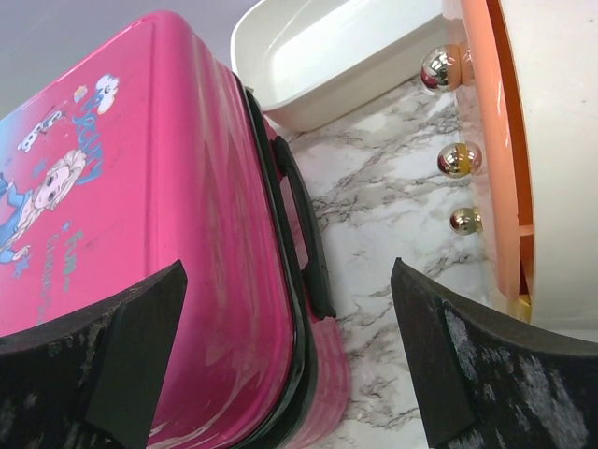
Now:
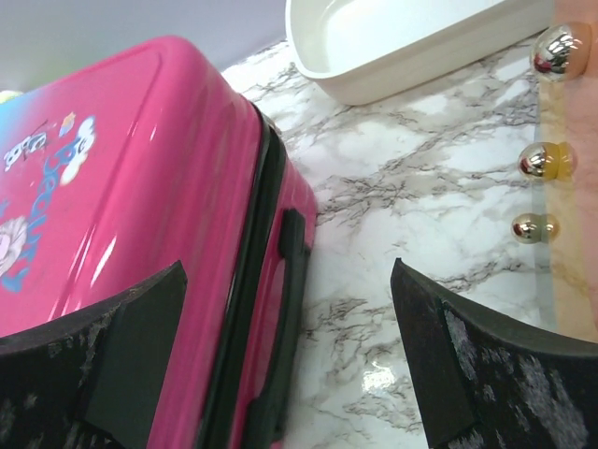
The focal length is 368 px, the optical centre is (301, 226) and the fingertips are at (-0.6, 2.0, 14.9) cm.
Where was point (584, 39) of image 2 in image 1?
[455, 57]
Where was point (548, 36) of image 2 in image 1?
[428, 57]
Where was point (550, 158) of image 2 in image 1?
[462, 156]
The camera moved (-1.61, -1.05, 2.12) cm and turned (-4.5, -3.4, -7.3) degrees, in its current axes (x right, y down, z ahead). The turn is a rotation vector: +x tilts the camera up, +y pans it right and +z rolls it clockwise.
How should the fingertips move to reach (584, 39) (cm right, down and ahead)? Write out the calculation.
Match in image 1: (455, 57)
Lens distortion: small
Without the rotation = (455, 57) rotated by (4.5, 3.4, 7.3) degrees = (512, 39)
Shift in x = 512 − 584 = -72 px
Pixels from centre = 512 − 301 = 211 px
Depth = (focal length × move right − pixels from centre × move ahead) / shift = (368 × (-1.61) − 211 × 2.12) / (-72) = (-592.48 − 447.32) / (-72) = -1039.8 / (-72) = 14.4 cm
Right of the camera ≈ 11.2 cm
Down from the camera ≈ -7.4 cm
From the fingertips = (right, down, depth) − fingertips = (11.2, -7.4, 14.4) − (-0.6, 2.0, 14.9) = (11.8, -9.4, -0.5) cm
Between the fingers? no
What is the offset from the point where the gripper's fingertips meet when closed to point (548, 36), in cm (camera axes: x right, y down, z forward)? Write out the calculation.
Match in image 1: (428, 57)
Lens distortion: small
Without the rotation = (428, 57) rotated by (4.5, 3.4, 7.3) degrees = (482, 36)
Shift in x = 482 − 548 = -66 px
Pixels from centre = 482 − 301 = 181 px
Depth = (focal length × move right − pixels from centre × move ahead) / shift = (368 × (-1.61) − 181 × 2.12) / (-66) = (-592.48 − 383.72) / (-66) = -976.2 / (-66) = 14.8 cm
Right of the camera ≈ 10.1 cm
Down from the camera ≈ -7.7 cm
From the fingertips = (right, down, depth) − fingertips = (10.1, -7.7, 14.8) − (-0.6, 2.0, 14.9) = (10.7, -9.7, -0.1) cm
Between the fingers? no
